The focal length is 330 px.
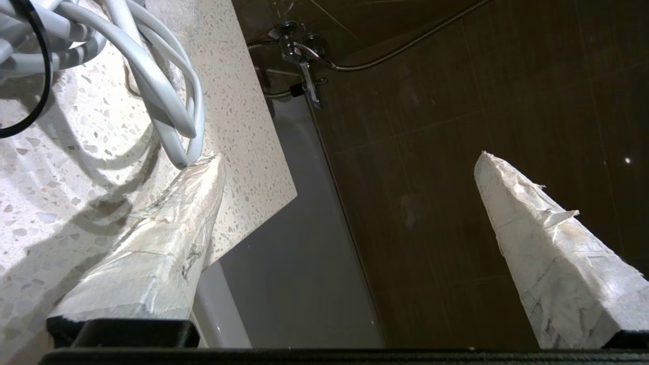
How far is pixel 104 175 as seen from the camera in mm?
149

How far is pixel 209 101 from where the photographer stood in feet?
0.770

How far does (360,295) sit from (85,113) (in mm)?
1222

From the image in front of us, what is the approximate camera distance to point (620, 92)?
3.051 ft

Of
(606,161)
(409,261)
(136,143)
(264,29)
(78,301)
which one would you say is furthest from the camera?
(409,261)

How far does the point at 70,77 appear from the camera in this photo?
14.5cm

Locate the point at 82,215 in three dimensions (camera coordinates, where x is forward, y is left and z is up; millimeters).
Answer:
(136, 101, -13)

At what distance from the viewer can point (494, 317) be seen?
1.194 metres

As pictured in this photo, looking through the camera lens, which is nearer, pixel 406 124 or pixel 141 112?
pixel 141 112

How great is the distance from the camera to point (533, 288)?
0.089 meters

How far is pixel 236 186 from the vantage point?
242 millimetres

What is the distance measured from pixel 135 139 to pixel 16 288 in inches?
3.27

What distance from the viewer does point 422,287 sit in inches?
48.83

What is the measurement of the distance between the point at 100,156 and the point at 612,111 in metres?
1.250

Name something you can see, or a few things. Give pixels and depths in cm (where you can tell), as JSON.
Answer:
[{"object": "coiled white cord", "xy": [151, 76]}, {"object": "speckled countertop", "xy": [76, 178], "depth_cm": 13.7}]

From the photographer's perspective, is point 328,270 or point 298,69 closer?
point 298,69

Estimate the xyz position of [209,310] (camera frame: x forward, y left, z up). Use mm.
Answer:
(495, 175, -192)

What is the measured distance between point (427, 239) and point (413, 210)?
11.8 centimetres
